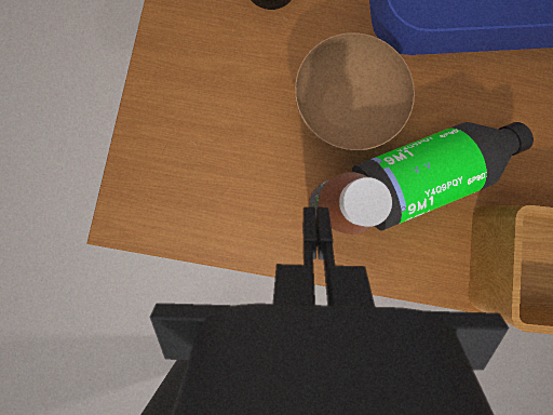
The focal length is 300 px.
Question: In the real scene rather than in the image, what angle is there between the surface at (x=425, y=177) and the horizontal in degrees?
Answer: 0

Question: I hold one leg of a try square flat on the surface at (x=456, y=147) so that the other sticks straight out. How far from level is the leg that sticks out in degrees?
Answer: 64

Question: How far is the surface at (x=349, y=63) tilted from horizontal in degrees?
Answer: 43

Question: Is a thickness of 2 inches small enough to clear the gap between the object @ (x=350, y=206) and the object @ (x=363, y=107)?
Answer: no

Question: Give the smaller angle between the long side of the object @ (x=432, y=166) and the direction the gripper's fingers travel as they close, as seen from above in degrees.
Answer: 23

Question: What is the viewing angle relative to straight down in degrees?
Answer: 0

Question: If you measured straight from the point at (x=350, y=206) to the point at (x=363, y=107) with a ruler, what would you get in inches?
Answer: 7

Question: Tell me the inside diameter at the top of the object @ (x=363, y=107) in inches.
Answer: 4

